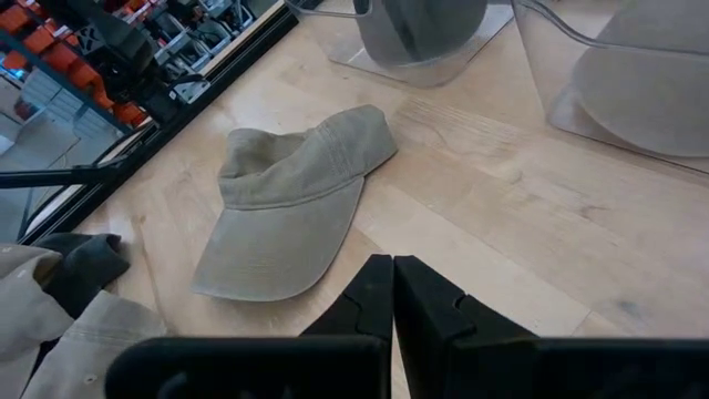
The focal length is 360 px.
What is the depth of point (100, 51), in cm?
49.7
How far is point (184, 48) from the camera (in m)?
2.24
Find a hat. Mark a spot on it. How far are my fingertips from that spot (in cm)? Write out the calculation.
Where the fingertips would meet: pixel (391, 264), depth ≈ 10.9 cm
Hat: pixel (291, 175), depth ≈ 30.2 cm
Ahead = object depth − fingertip depth = 30.2 − 10.9 = 19.3 cm
Right of the fingertips ≈ -6.5 cm
Down from the fingertips ≈ -4.1 cm
Total distance = √(ahead² + right² + down²) = √(19.3² + (-6.5)² + (-4.1)²) = 20.8 cm
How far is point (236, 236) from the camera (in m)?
0.30
